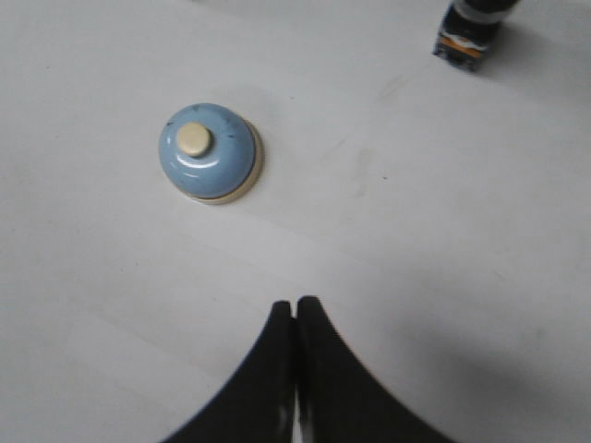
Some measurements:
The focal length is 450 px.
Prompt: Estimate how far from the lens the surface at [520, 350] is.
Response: Around 26.7 cm

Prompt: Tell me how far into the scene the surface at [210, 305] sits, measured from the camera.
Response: Around 29.2 cm

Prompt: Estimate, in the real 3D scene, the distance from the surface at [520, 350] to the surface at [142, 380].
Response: Around 23.0 cm

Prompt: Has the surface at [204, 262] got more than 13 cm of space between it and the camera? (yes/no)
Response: Yes

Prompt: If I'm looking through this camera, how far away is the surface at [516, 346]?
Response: Around 26.8 cm

